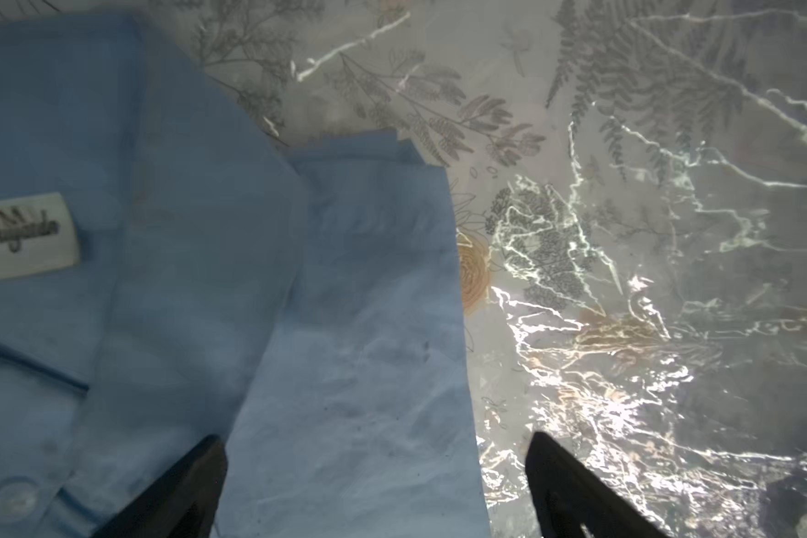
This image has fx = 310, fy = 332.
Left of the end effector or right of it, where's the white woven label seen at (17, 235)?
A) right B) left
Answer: B
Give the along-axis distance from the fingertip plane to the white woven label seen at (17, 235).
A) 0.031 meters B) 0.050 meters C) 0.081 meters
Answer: A
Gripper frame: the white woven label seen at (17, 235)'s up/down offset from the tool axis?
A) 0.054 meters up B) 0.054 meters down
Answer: A
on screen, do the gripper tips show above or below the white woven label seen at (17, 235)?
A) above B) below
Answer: B
